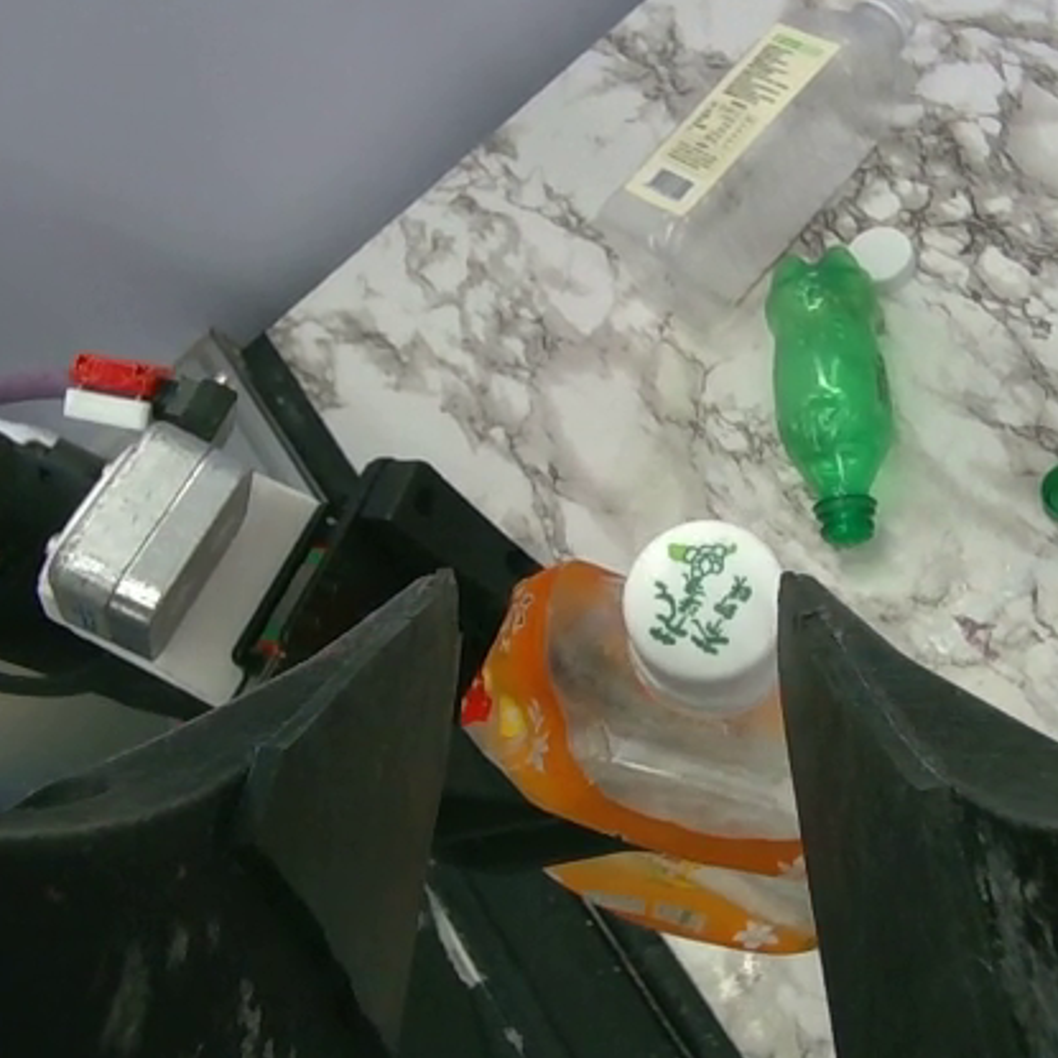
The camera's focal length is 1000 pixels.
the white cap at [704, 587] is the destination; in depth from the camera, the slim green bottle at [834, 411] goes closer
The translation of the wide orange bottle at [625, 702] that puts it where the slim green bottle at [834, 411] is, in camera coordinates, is 97 millimeters right, 77 millimeters up and 295 millimeters forward.
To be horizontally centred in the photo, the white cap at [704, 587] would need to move left.
